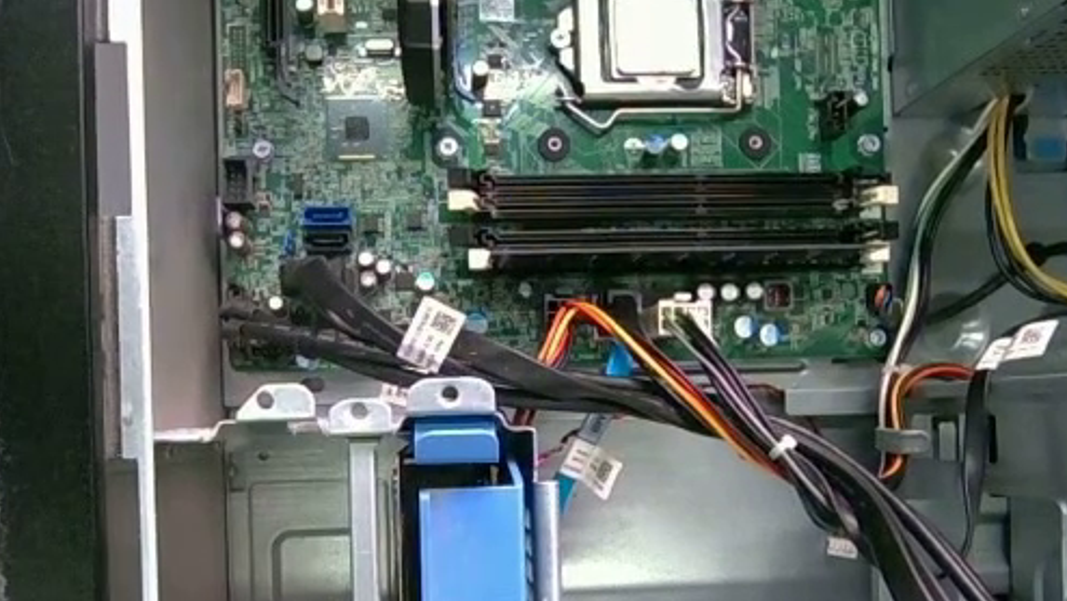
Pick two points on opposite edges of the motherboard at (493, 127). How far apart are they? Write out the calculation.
Physical span: about 24.2 cm
Endpoints: (223, 127), (882, 127)
Span in pixels = 882 - 223 = 659 px
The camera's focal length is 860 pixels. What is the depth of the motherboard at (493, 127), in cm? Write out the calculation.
Distance = focal length * physical span / span in pixels = 860 * 24.2 / 659 = 31.6 cm
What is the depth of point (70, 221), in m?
0.148
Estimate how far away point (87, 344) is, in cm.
14.9
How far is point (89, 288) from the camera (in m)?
0.149
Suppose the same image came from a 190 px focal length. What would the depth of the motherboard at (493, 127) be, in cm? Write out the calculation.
Distance = focal length * physical span / span in pixels = 190 * 24.2 / 659 = 7.0 cm
